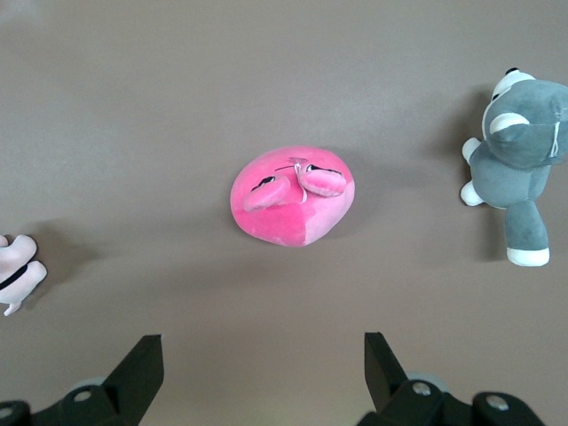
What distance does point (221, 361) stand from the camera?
0.66m

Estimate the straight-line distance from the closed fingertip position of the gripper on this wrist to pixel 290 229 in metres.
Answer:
0.32

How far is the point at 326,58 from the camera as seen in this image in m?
0.56

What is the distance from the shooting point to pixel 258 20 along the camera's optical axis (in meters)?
0.56

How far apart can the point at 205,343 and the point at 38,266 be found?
0.34 m

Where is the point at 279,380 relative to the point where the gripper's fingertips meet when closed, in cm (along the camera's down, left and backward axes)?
(25.9, 0.3, -49.3)

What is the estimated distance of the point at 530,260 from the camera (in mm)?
491

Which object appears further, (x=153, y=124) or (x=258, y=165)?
(x=153, y=124)

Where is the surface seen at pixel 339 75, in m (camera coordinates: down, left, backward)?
(-0.227, -0.088, -0.562)

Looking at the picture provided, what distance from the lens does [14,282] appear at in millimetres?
594

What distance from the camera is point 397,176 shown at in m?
0.58

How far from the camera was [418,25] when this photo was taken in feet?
1.78

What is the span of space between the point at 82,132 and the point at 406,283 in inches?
24.88

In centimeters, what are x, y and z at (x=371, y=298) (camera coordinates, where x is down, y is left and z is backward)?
(15.2, -15.4, -62.0)

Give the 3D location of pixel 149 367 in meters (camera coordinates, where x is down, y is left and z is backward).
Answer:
(0.061, 0.054, -0.135)

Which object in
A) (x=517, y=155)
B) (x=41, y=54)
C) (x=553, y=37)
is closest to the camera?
(x=517, y=155)

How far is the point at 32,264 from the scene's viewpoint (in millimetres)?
621

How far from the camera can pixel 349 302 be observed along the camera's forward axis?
62.4cm

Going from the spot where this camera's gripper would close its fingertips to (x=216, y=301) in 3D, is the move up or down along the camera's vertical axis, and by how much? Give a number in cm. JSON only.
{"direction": "down", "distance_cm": 10.2}

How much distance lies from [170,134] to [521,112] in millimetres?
519

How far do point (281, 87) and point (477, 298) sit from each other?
19.83 inches

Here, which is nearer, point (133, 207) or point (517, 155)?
point (517, 155)

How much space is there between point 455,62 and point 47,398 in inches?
38.82

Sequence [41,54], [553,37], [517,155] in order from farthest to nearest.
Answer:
1. [41,54]
2. [553,37]
3. [517,155]

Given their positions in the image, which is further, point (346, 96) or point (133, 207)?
point (133, 207)

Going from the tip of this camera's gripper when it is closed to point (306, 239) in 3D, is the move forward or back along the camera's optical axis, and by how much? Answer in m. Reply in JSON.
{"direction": "forward", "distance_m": 0.329}

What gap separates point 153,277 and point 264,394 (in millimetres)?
311
